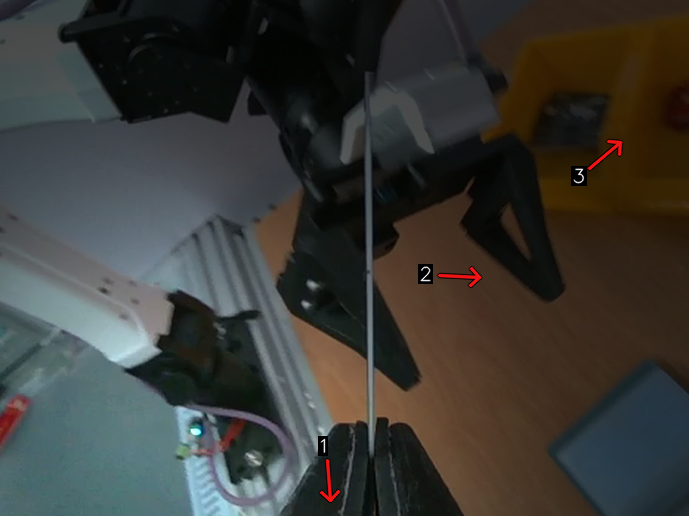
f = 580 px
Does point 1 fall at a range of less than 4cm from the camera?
no

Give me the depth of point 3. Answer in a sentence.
The depth is 46.2cm.

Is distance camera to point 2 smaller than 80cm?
yes

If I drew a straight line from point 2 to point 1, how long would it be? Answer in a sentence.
My estimate is 50.9cm.

